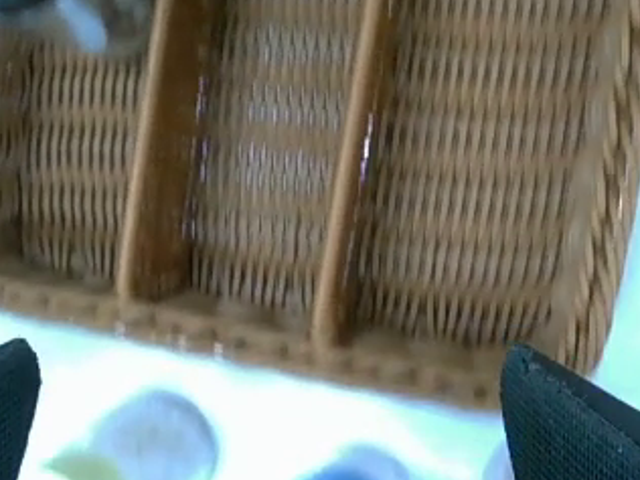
Depth of the spot at (602, 104) from the viewer in inches? Return JSON. Answer: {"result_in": 11.7}
dist the spot at (590, 181) to the spot at (422, 63) in inches? Return JSON. Answer: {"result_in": 3.7}
Estimate the true distance between the spot at (418, 244) and the spot at (539, 391). Answer in inches. Return JSON. Answer: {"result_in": 9.0}
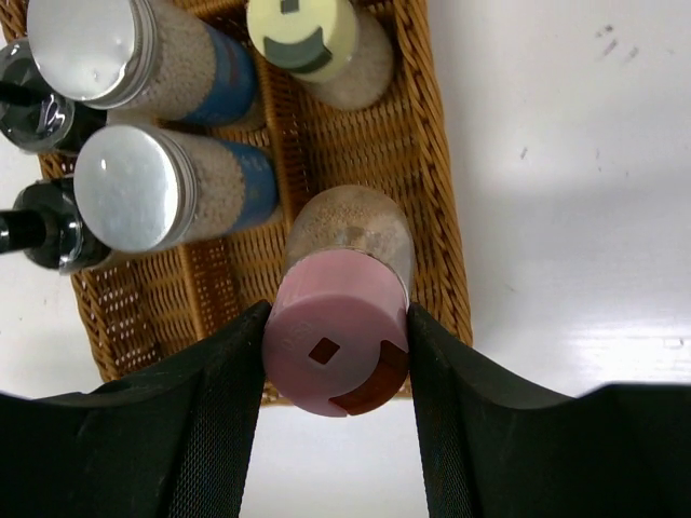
Depth of the spot at (591, 389) from the viewer in inches? Return JSON. Answer: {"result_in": 12.2}
dist the spot at (221, 134) to the spot at (411, 460) in inches? Return JSON. Answer: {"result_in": 12.2}
Estimate the true distance between the spot at (272, 440) and the spot at (591, 389). Answer in inches. Return JSON. Answer: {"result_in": 10.6}
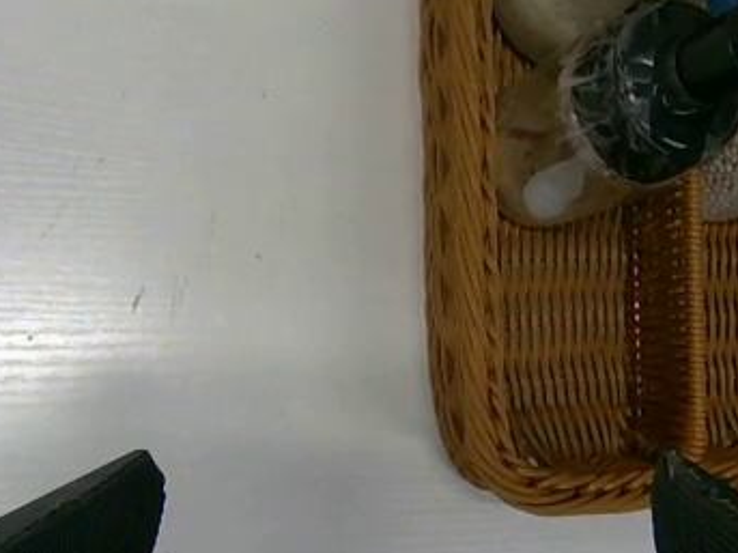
Depth of the spot at (291, 502) from the viewer in inches? Return JSON. Answer: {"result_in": 13.4}
dist the spot at (381, 468) to the spot at (698, 431) in inches? Return JSON. Answer: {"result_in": 5.2}
Estimate the true distance between the spot at (625, 222) and the spot at (291, 502). Answer in inches. Return JSON. Answer: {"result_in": 7.9}
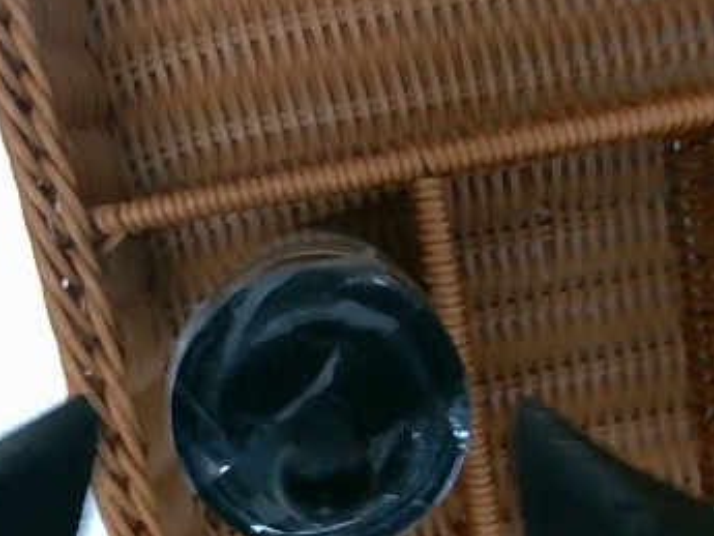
Depth of the spot at (83, 251) from the viewer in inches? Return JSON. Answer: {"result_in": 8.5}
dist the spot at (570, 294) to the spot at (83, 251) in inches? Return JSON. Answer: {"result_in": 6.1}
Estimate the true distance between the spot at (210, 328) and the spot at (278, 305). Answer in inches. Return JSON. Answer: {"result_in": 0.6}
